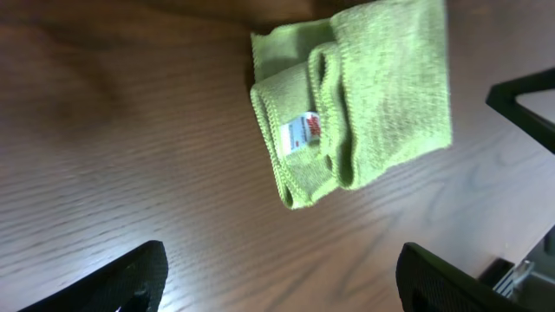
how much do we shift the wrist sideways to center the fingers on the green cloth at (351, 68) Right by 4.3 centimetres.
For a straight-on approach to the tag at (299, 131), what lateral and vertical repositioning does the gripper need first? Right by 1.3 centimetres; up by 0.8 centimetres.
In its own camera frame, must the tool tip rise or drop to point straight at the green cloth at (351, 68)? Up.
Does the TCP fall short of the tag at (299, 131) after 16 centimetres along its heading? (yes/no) No.
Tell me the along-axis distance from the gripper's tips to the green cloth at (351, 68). Approximately 10.2 centimetres.
